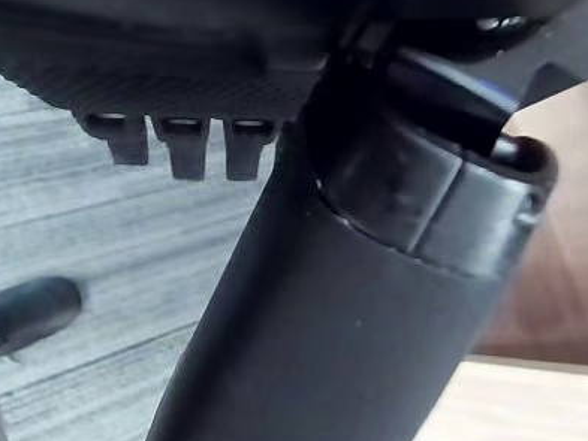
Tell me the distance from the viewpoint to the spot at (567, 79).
It's about 6.4cm away.
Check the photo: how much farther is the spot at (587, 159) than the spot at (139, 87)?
It's 57.5cm deeper.
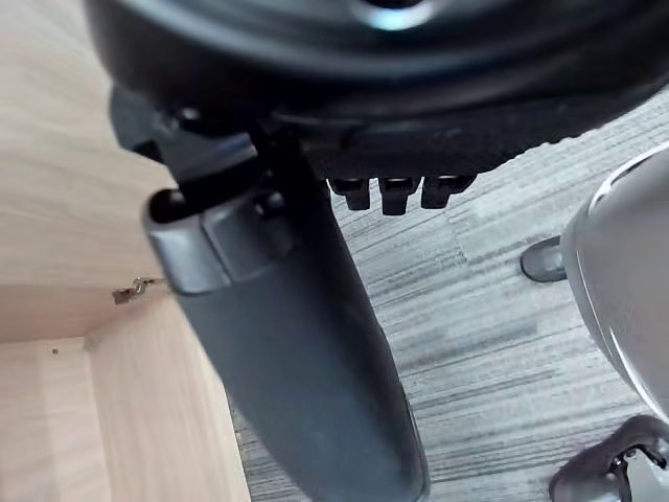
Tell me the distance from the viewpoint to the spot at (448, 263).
It's about 58.6cm away.
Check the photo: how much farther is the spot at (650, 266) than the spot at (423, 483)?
It's 4.5cm deeper.
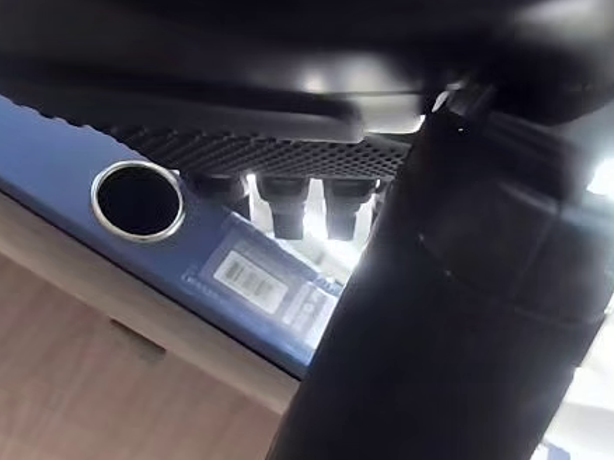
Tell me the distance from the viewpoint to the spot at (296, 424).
It's about 6.0cm away.
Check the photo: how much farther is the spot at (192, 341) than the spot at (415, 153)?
It's 9.8cm deeper.
